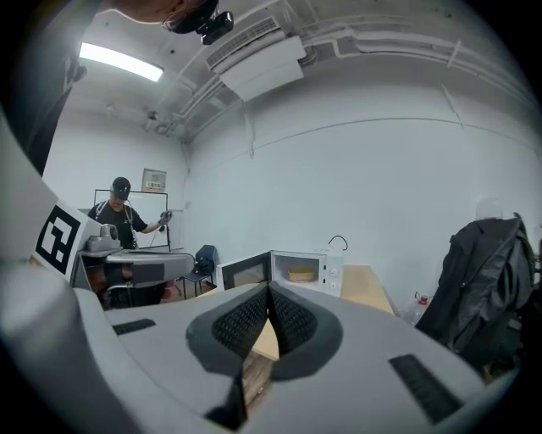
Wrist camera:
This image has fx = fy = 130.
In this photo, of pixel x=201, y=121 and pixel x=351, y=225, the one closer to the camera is pixel x=351, y=225.
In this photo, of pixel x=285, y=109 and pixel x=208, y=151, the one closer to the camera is pixel x=285, y=109.
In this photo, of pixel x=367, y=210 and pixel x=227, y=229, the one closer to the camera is pixel x=367, y=210.
